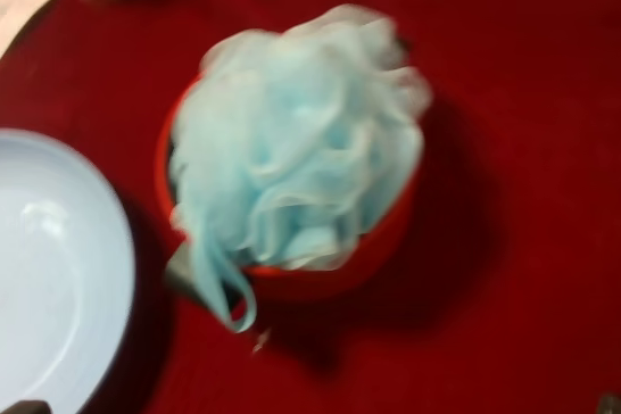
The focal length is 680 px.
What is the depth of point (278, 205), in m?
0.32
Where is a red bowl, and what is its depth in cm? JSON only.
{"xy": [388, 234], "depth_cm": 36.9}
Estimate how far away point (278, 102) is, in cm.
32.0
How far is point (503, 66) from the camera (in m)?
0.44
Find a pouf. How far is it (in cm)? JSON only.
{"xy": [299, 143], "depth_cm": 31.5}
